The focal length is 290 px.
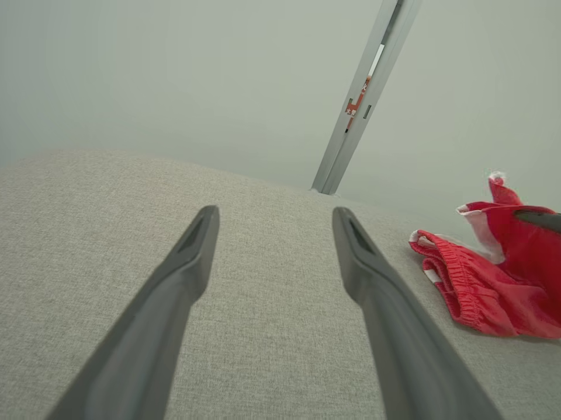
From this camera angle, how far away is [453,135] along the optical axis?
0.77m

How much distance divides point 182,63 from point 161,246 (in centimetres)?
53.7

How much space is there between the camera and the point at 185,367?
19.2cm

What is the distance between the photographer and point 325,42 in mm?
633

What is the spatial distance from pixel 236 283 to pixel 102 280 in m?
0.11

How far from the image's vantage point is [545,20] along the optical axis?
630mm

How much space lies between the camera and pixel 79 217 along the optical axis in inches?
10.90

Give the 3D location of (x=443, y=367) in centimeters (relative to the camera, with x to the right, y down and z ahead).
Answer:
(3.2, 3.1, 5.8)

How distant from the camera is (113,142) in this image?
2.369 feet

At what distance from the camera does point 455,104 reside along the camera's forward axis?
723 millimetres

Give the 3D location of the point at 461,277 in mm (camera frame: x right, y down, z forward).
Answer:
(191, 71, 308)

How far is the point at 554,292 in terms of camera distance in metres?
0.30

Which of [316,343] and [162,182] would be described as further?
[162,182]

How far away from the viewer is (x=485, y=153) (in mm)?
797

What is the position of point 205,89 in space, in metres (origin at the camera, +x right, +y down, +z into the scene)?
(-0.182, -0.294, 0.671)

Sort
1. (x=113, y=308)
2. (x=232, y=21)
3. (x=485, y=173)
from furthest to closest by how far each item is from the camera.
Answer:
1. (x=485, y=173)
2. (x=232, y=21)
3. (x=113, y=308)

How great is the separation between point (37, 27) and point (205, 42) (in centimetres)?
38.3

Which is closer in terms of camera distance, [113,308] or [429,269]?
[113,308]

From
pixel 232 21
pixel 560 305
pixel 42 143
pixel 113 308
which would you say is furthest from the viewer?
pixel 42 143

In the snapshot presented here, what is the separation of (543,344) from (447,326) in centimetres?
12.9

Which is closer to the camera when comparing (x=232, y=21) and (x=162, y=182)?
(x=162, y=182)

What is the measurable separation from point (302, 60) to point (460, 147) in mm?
492

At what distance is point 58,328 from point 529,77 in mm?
1010
